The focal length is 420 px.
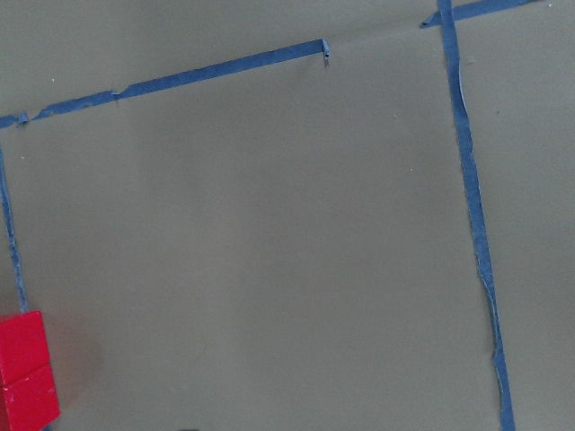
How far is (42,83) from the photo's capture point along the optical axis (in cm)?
36.7

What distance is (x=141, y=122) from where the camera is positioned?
0.352 m

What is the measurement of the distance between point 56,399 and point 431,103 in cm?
41.1

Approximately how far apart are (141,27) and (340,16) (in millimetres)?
166

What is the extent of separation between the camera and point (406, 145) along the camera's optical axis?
1.032 ft

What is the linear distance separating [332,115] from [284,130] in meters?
0.040

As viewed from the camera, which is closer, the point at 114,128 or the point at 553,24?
the point at 553,24

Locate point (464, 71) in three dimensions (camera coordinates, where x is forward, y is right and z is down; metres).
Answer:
(0.305, 0.129, -0.105)

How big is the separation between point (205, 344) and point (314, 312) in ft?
0.321

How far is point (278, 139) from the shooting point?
332 mm

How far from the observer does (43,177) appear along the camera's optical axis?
37.1 centimetres

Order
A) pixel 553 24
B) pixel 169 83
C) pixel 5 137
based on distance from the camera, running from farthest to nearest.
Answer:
pixel 5 137 > pixel 169 83 > pixel 553 24

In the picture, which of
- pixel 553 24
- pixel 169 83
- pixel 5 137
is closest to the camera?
pixel 553 24

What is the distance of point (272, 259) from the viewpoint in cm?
33.8

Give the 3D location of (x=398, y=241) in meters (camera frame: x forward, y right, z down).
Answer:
(0.319, 0.084, 0.021)

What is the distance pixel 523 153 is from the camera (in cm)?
30.1

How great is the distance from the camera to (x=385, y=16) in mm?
313

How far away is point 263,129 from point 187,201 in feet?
0.288

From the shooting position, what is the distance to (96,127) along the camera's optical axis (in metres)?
0.360

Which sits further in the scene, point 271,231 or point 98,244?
point 98,244

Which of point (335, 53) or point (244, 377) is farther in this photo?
point (244, 377)

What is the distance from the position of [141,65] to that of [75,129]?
82 mm

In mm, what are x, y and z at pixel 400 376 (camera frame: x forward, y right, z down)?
(324, 87, 127)
